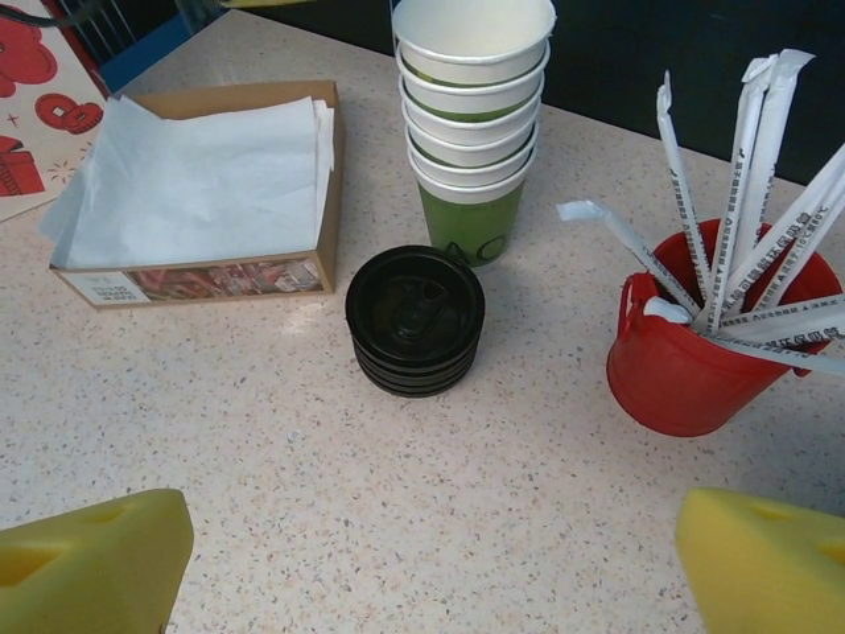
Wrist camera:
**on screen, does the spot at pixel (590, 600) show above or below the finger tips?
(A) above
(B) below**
(B)

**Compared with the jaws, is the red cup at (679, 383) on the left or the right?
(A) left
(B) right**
(B)

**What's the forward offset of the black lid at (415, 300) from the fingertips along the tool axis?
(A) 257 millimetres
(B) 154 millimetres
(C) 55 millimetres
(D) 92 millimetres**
(A)

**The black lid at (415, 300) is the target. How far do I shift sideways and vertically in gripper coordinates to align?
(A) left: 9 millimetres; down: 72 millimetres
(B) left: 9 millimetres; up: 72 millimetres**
(A)

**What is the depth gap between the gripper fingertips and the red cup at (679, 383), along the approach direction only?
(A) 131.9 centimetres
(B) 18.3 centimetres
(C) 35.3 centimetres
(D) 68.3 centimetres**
(B)

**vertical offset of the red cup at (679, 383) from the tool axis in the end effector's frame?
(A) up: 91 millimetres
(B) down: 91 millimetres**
(B)

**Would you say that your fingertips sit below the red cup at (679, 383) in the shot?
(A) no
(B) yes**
(B)

